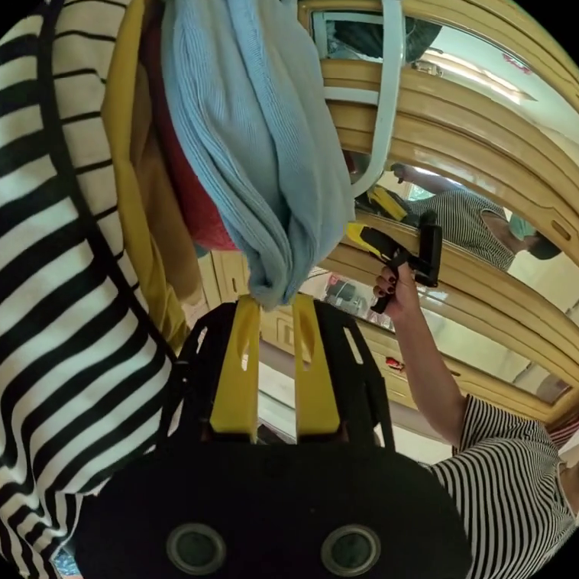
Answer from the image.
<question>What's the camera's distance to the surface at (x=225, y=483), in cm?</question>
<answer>Roughly 3.8 cm.</answer>
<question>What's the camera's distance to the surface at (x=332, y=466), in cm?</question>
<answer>Roughly 4.4 cm.</answer>
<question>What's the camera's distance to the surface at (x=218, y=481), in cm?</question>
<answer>Roughly 3.8 cm.</answer>
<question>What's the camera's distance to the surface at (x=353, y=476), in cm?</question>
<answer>Roughly 4.1 cm.</answer>
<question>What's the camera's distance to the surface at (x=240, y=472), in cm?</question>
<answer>Roughly 4.1 cm.</answer>
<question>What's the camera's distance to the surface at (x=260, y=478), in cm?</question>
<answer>Roughly 4.0 cm.</answer>
